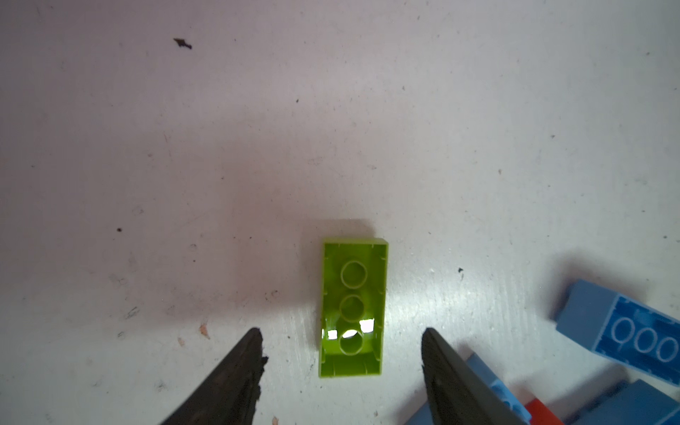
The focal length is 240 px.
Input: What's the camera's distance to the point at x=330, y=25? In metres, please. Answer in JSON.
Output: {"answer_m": 0.115}
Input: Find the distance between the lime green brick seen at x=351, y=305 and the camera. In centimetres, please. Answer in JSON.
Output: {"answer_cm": 11.8}
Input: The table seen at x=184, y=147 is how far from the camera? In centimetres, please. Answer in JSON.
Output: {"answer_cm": 11.3}
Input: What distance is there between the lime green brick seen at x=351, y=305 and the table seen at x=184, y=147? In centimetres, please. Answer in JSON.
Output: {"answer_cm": 10.8}
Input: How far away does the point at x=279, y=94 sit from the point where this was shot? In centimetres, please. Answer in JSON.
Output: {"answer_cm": 11.5}
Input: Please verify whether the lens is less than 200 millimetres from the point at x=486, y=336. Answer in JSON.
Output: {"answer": true}
